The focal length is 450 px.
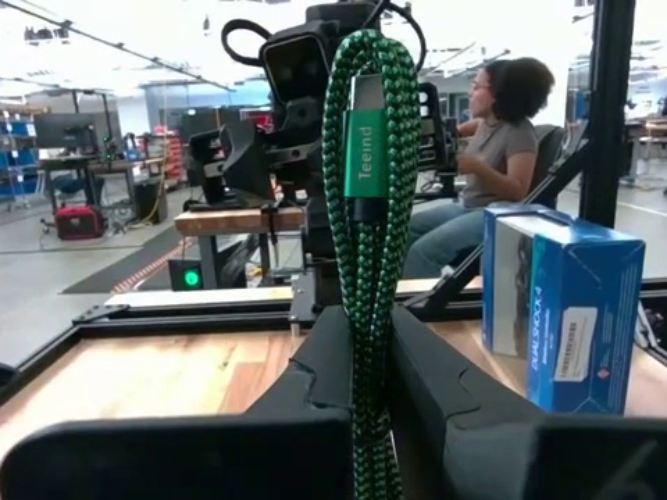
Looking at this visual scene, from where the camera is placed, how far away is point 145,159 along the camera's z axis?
5.135m

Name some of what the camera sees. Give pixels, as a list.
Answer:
- green cable [366,209]

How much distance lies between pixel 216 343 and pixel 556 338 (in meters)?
0.418

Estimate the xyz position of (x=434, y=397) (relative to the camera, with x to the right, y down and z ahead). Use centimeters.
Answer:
(1.5, 2.1, 6.5)

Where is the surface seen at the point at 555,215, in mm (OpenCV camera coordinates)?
(222, -34, 447)

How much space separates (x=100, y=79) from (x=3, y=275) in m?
2.394

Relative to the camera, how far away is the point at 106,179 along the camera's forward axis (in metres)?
5.248

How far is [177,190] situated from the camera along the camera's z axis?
5772 millimetres

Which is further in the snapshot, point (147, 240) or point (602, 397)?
point (147, 240)

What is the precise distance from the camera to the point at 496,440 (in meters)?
0.043

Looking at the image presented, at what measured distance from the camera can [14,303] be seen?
10.166ft

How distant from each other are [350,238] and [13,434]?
19.72 inches

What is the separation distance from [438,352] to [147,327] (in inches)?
25.03

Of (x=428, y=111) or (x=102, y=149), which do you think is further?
(x=102, y=149)

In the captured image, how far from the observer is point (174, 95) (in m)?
5.020

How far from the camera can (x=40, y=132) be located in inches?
191.61

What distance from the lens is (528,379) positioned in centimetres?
42.4

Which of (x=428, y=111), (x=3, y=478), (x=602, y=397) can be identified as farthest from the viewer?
(x=602, y=397)
